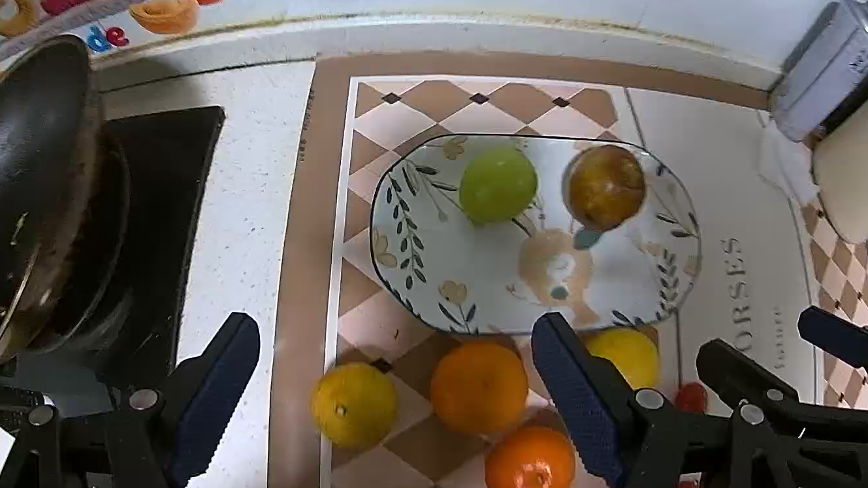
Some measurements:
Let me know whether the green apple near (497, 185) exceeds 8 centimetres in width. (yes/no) No.
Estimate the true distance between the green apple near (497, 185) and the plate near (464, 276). ~7.2 centimetres.
